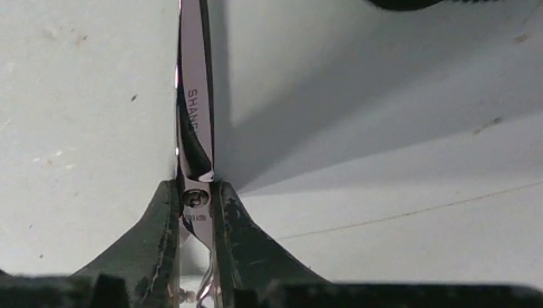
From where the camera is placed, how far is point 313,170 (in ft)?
0.478

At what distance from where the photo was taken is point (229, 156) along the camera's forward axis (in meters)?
0.140

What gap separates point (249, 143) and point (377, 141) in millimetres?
35

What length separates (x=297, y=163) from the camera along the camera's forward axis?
143 mm

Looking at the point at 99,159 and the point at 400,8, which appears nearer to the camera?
the point at 400,8

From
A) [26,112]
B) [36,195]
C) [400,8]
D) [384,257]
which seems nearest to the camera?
[400,8]

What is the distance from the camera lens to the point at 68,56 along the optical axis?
0.371 ft

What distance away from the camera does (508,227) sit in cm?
16.7

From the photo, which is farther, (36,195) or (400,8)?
(36,195)

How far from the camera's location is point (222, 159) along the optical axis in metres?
0.141

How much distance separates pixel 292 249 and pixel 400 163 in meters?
0.053

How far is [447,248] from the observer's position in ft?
0.577

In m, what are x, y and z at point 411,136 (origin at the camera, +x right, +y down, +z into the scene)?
(0.037, -0.005, 0.137)

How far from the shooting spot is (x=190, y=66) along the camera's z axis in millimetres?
112

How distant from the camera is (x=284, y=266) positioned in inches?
3.29

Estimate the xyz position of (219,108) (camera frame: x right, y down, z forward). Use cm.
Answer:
(-1.4, -1.2, 12.7)

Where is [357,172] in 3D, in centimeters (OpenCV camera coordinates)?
(2.5, 0.5, 14.7)

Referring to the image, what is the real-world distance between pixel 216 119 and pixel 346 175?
4.4 cm

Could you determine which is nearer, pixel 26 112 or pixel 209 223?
pixel 209 223

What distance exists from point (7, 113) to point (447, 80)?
11.7 centimetres

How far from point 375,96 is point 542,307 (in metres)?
0.092

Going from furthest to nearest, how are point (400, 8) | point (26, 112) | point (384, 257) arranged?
point (384, 257), point (26, 112), point (400, 8)

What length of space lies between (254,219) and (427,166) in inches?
2.20
